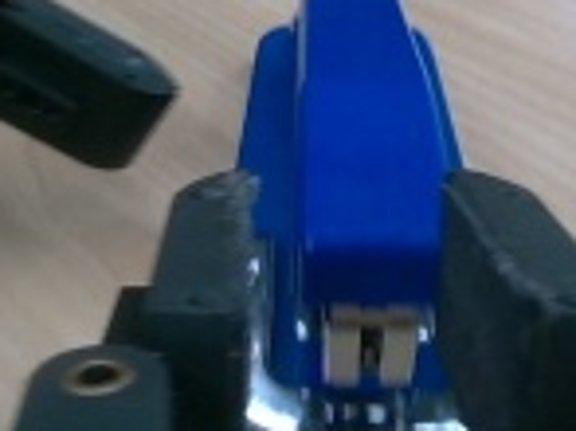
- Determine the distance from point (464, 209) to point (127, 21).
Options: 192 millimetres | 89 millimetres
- 192 millimetres
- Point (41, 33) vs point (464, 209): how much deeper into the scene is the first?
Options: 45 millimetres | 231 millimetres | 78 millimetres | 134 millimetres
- 78 millimetres
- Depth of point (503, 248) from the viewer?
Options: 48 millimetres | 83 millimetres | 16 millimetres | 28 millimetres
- 83 millimetres
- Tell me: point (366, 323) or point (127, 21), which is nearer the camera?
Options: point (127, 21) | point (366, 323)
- point (366, 323)
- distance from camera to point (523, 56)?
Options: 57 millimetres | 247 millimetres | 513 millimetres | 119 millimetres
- 247 millimetres
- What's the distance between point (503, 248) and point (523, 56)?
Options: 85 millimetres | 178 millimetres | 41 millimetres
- 178 millimetres
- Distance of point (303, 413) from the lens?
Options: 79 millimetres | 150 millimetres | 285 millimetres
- 150 millimetres
